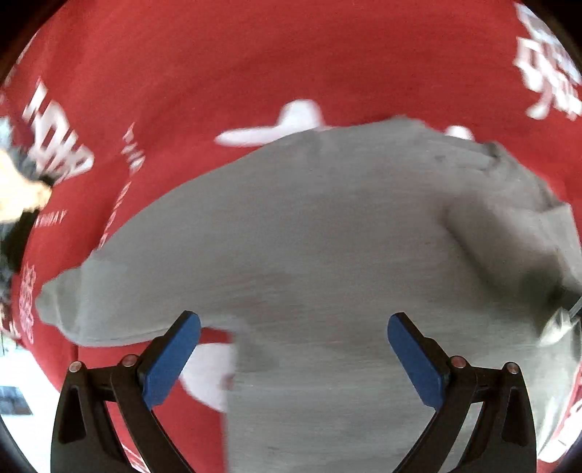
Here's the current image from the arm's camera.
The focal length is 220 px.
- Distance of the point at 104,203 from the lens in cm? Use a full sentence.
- The camera is separated from the point at 104,203 by 25.4 cm.
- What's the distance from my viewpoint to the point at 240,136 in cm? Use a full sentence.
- The distance from the camera to the point at 240,136 comes out to 22.4 cm.
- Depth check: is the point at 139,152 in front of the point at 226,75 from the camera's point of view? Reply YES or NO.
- NO
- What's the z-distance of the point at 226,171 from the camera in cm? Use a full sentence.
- The camera sees the point at 226,171 at a depth of 19.5 cm.
